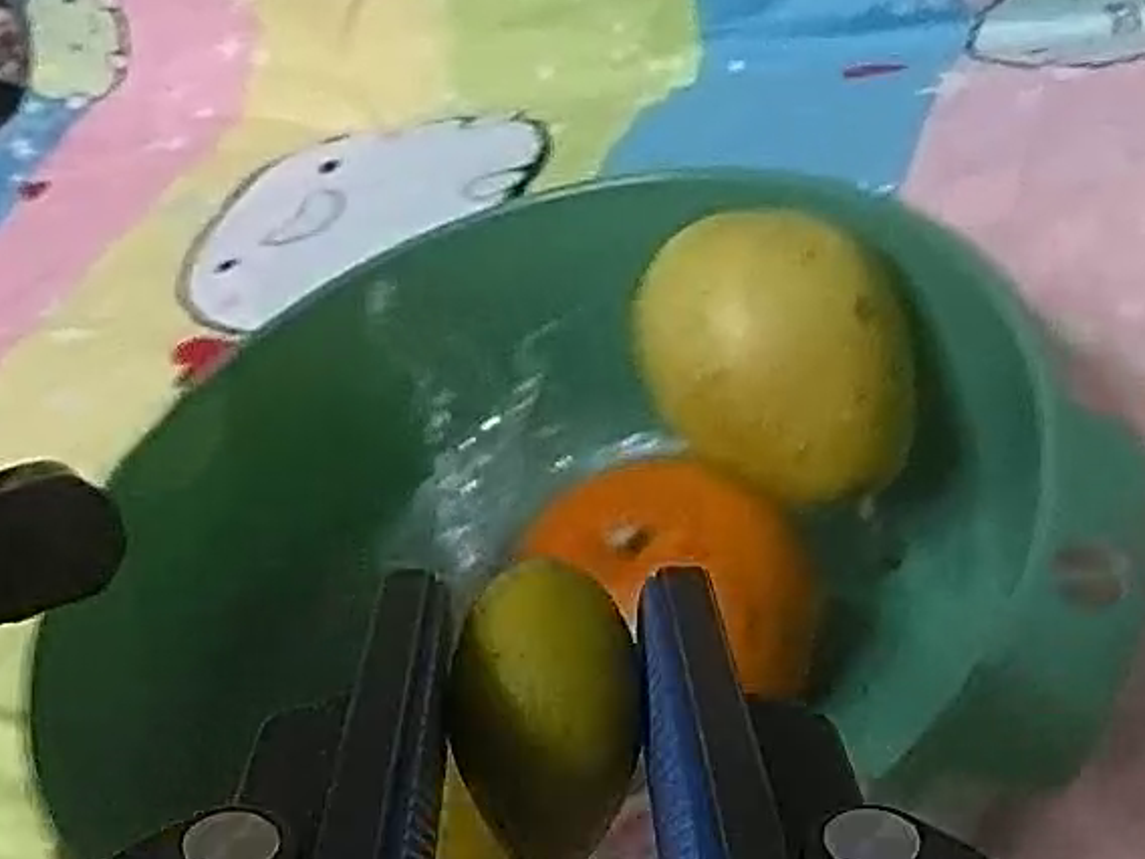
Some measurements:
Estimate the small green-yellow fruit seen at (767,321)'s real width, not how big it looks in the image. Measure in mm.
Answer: Around 54 mm.
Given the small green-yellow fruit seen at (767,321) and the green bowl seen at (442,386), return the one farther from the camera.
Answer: The green bowl.
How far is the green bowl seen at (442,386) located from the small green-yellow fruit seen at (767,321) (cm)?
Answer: Around 11.0 cm.
